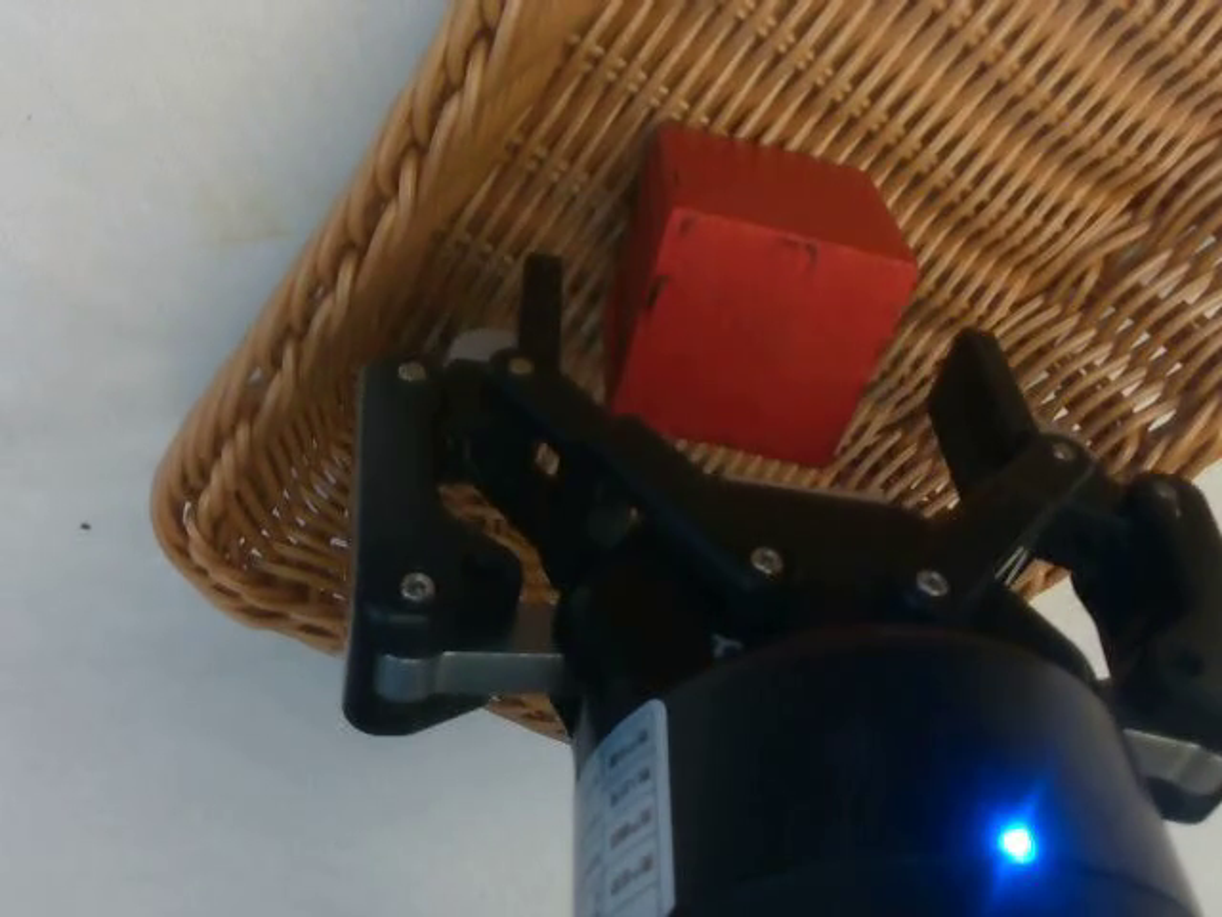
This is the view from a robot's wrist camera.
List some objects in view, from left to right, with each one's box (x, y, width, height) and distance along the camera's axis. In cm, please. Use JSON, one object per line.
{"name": "wicker basket", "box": [153, 0, 1069, 651], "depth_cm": 26.5}
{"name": "red wooden block", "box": [605, 126, 313, 340], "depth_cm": 22.0}

